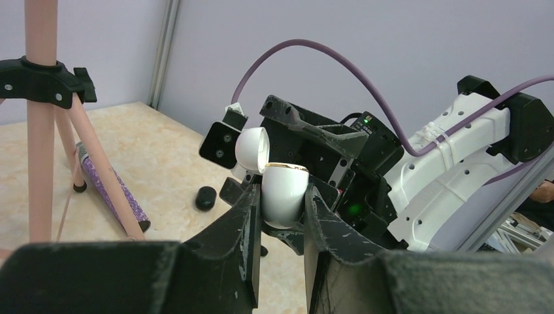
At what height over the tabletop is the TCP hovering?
Approx. 0.310 m
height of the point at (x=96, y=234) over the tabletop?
Approx. 0.000 m
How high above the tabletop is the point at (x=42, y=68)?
Approx. 0.284 m
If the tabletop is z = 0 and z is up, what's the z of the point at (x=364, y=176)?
Approx. 0.271 m
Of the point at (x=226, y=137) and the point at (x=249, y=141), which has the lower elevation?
The point at (x=226, y=137)
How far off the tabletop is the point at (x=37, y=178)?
Approx. 0.170 m
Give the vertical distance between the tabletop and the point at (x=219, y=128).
Approx. 0.267 m
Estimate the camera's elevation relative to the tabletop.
Approx. 0.390 m
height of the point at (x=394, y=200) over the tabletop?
Approx. 0.248 m
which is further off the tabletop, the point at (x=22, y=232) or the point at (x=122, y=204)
The point at (x=122, y=204)
